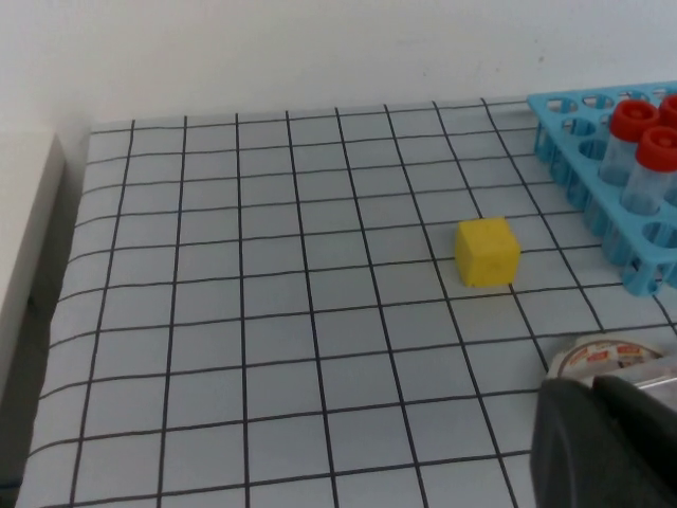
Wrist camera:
**how far away is the point at (307, 121) from the camera in this shot
Use cm.**
67.8 cm

**how far is it the point at (104, 331) to the tape roll near (608, 355)
Use cm.**
35.5 cm

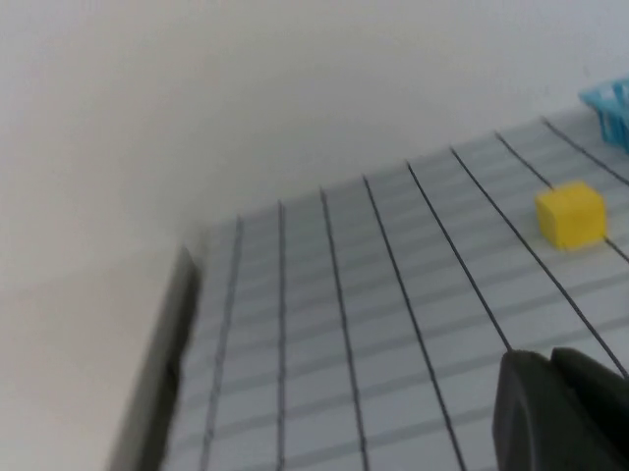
**how far away is the point at (246, 104) from the camera in this shot
Use cm.**
65.4 cm

**how far is it the point at (246, 104) to the yellow cube near (569, 216)
Use cm.**
36.1 cm

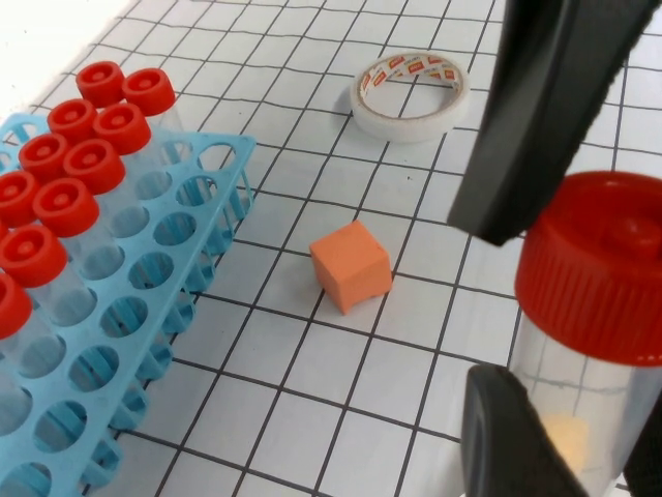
**how far away is the gridded counter near (341, 383) from the camera in this shot
Use cm.**
35.8 cm

**how far is it the tape roll near (410, 94) to the gridded counter near (341, 383)
Use cm.**
26.5 cm

